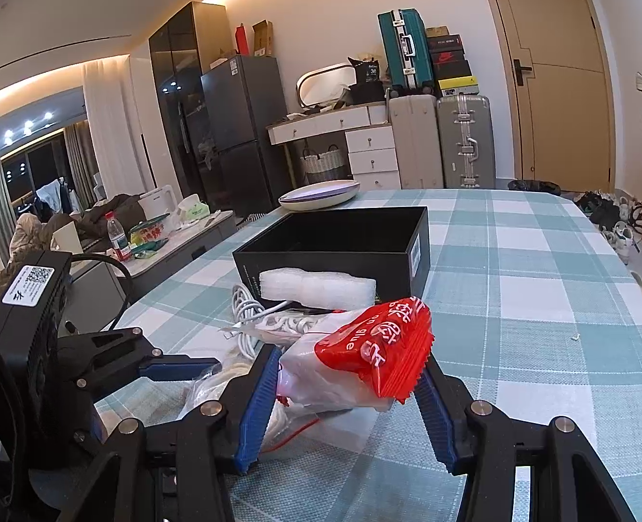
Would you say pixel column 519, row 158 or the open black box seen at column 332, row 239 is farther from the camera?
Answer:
Pixel column 519, row 158
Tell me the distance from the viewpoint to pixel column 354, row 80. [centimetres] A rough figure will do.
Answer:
About 183 centimetres
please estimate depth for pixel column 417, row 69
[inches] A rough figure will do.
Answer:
About 61 inches
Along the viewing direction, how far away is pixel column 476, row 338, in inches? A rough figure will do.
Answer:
About 8 inches
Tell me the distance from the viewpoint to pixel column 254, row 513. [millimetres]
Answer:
About 122 millimetres
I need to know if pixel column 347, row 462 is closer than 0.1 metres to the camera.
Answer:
No
